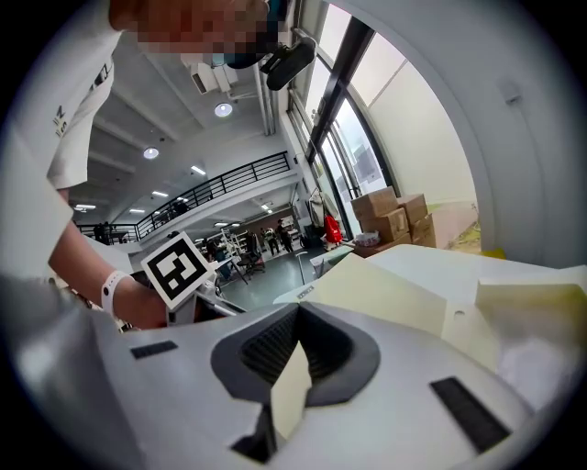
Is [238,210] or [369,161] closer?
[369,161]

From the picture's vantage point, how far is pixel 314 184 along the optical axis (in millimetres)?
3773

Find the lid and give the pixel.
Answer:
(385, 294)

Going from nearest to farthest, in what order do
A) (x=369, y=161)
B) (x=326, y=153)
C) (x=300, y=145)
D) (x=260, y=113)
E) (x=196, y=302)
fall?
(x=196, y=302) < (x=369, y=161) < (x=326, y=153) < (x=300, y=145) < (x=260, y=113)

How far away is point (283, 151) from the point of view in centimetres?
468.5

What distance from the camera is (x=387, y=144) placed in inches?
47.23

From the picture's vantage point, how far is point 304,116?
2.78 metres

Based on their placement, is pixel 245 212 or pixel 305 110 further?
pixel 245 212

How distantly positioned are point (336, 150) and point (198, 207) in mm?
4902

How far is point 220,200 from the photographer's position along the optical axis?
4512mm

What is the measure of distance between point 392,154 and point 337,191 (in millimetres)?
1597

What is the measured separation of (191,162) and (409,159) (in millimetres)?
6691

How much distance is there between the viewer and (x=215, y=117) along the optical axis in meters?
3.77

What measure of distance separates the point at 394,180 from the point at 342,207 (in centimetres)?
153.6

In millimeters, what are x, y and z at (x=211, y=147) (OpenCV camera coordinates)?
(-3425, -3370, 4453)

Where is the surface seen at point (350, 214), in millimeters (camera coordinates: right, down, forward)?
(1033, -361, 2621)

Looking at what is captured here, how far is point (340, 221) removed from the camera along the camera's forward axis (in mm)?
3113

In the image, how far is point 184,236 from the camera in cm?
13.6
